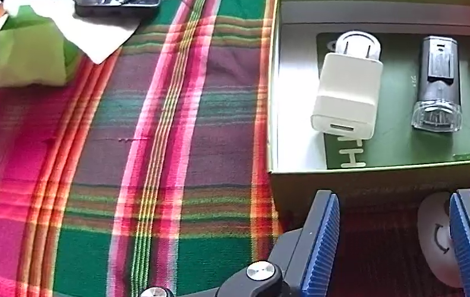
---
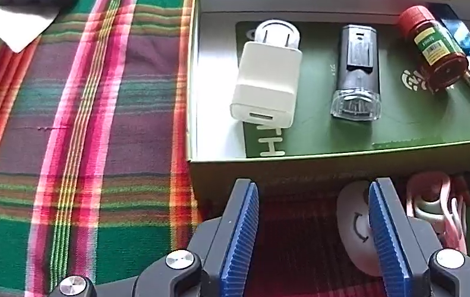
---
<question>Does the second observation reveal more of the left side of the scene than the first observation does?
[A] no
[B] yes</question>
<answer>[A]</answer>
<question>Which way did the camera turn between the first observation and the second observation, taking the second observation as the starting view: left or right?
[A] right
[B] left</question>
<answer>[B]</answer>
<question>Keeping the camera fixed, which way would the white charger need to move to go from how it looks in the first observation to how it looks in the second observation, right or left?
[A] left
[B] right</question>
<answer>[A]</answer>
